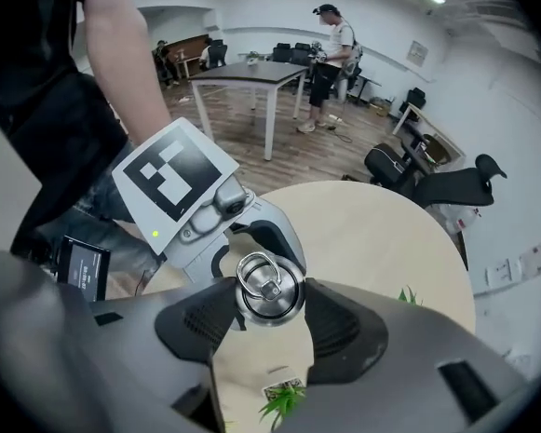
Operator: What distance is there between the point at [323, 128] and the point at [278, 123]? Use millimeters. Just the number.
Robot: 665
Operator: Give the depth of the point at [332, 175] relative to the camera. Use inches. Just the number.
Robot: 53.3
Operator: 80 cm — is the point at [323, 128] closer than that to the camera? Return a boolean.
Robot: False
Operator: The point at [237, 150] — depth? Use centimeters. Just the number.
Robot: 145.0
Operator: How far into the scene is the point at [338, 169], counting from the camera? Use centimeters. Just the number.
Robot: 140.2
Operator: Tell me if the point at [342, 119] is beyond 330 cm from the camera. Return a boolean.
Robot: False
